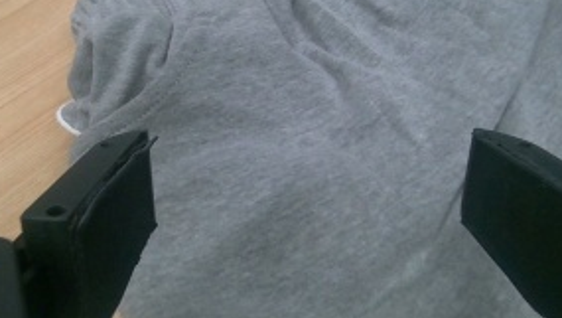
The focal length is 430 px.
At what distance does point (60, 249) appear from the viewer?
6.4 centimetres

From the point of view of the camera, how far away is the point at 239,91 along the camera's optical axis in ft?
0.546

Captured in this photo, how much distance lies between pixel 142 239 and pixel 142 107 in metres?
0.072

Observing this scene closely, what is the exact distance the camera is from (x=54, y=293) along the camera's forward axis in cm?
6.7

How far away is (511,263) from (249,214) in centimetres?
8.4

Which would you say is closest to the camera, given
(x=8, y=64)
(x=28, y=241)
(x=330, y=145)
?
(x=28, y=241)

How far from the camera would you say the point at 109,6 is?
0.173 metres

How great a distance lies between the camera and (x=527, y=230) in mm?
82

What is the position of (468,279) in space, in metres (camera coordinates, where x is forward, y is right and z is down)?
(0.155, 0.065, 0.042)

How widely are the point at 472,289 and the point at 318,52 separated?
11.0 centimetres

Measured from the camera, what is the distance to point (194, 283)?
0.138 m

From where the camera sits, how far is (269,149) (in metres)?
0.163

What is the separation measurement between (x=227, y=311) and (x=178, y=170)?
0.165 ft

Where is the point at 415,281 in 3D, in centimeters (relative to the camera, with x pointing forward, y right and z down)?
(15.3, 4.6, 4.2)

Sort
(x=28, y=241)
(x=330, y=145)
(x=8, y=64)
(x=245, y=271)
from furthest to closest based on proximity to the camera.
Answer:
1. (x=8, y=64)
2. (x=330, y=145)
3. (x=245, y=271)
4. (x=28, y=241)

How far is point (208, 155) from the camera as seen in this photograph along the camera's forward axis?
0.519 feet

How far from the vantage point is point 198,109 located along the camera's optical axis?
160 millimetres

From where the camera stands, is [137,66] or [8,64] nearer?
[137,66]

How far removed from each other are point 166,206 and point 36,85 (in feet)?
0.350

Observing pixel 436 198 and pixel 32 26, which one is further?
pixel 32 26

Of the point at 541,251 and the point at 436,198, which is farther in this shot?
the point at 436,198

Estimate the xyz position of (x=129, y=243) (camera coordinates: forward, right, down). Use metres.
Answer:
(0.085, -0.030, 0.017)

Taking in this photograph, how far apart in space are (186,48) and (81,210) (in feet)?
0.344
